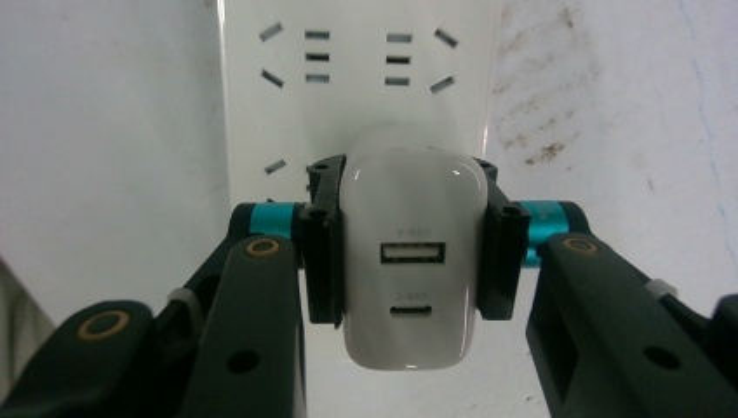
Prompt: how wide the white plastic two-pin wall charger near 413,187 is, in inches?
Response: 1.2 in

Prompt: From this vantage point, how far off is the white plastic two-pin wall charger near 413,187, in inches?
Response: 3.3 in

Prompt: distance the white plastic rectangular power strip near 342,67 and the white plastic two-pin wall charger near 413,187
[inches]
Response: 2.2 in

